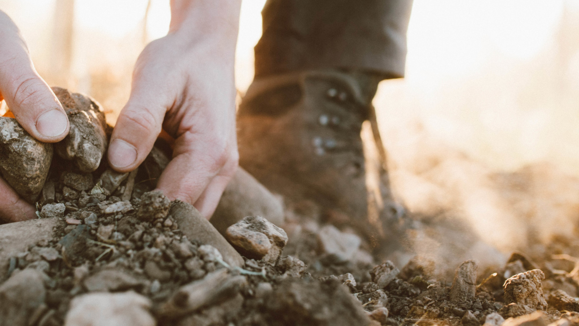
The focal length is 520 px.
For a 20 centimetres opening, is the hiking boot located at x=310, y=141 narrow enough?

Yes

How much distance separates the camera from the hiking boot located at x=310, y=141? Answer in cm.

48.4

